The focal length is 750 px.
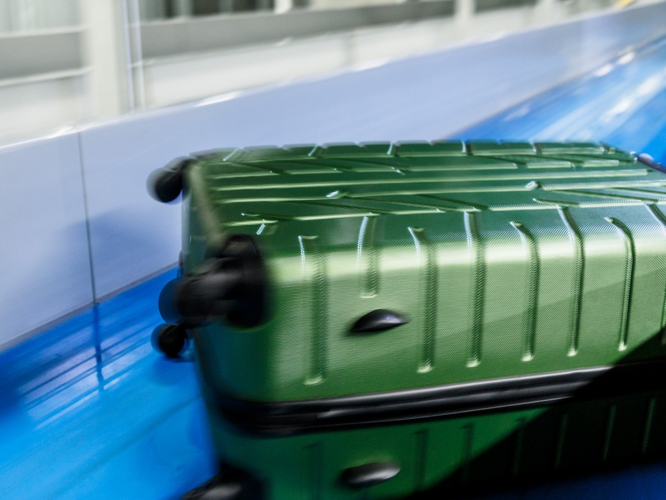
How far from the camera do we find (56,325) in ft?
6.10

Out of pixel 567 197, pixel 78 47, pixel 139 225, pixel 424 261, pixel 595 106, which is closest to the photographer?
pixel 424 261

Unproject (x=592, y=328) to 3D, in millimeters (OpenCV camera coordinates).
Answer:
(406, 122, 1167)

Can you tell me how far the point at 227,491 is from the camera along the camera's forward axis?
116cm

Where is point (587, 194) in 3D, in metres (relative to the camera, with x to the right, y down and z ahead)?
(0.46, -0.10, 1.33)

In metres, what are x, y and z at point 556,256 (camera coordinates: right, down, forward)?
(0.33, 0.01, 1.11)

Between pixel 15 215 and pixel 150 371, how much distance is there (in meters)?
0.48

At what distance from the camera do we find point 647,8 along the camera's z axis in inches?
319

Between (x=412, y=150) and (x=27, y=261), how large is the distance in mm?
927

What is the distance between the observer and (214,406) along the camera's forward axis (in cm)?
119

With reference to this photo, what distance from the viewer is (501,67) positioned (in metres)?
4.70

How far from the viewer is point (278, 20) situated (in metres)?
8.25

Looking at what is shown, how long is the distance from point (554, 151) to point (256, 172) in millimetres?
743

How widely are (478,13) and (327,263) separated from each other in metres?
11.8

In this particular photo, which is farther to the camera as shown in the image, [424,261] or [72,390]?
[72,390]

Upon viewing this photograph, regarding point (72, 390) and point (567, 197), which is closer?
point (567, 197)

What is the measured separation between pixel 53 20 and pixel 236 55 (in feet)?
15.0

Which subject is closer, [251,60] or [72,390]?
[72,390]

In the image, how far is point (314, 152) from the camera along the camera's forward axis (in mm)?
1705

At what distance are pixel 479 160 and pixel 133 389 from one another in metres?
0.88

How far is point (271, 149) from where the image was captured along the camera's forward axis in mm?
1735

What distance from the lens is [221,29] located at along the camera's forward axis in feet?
24.4

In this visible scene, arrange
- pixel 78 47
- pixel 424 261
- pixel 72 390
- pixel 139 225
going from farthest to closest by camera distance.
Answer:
pixel 78 47 > pixel 139 225 > pixel 72 390 > pixel 424 261
